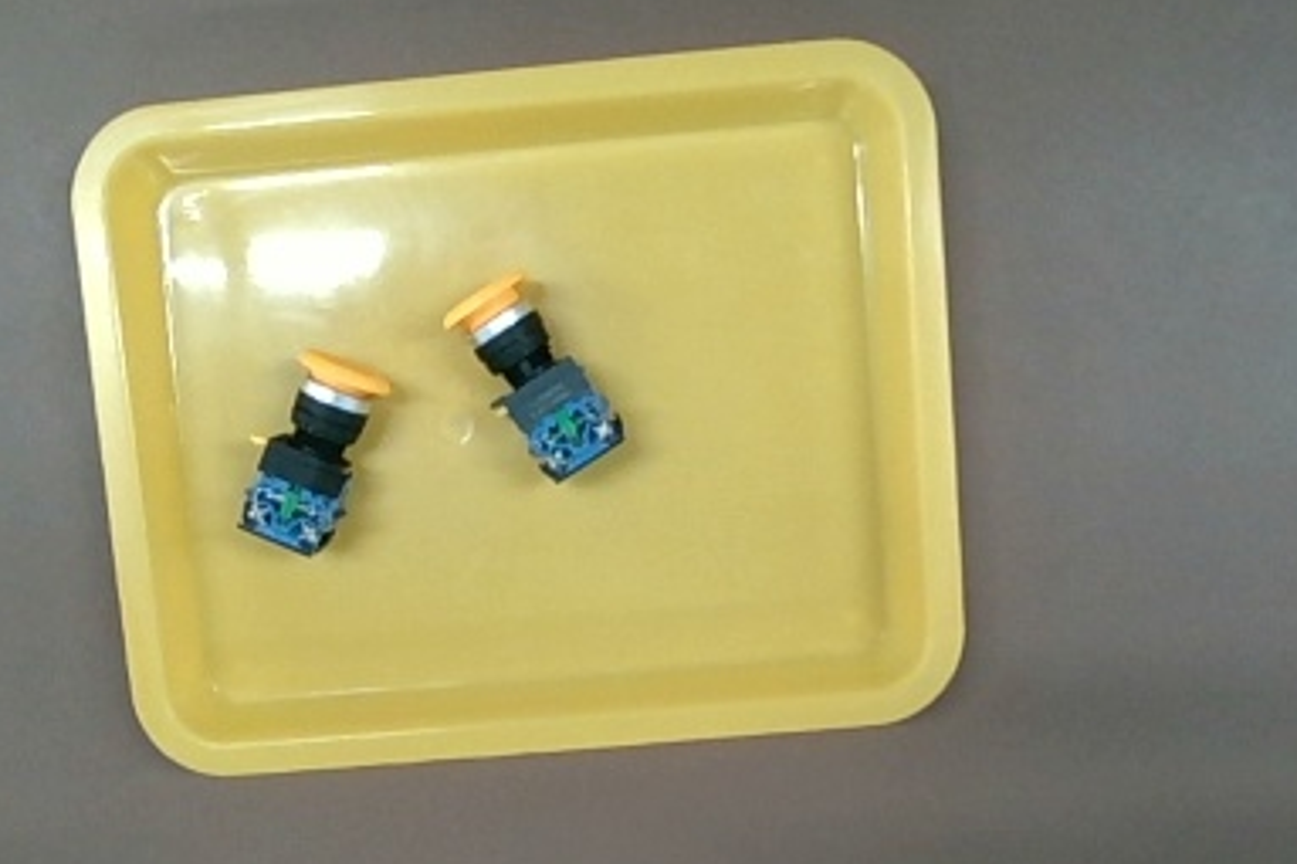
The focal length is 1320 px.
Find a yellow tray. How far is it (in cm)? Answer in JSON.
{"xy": [716, 218], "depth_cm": 53.0}
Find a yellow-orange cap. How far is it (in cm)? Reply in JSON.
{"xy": [506, 293], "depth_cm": 50.6}
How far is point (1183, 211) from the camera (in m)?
0.524
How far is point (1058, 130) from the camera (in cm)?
52.2
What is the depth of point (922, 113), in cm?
49.8
